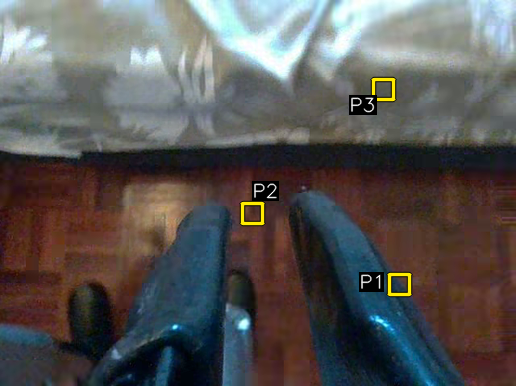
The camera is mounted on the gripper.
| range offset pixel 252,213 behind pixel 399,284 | 62.7 centimeters |
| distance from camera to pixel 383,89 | 35.5 centimeters |
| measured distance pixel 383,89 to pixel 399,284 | 34.1 centimeters |
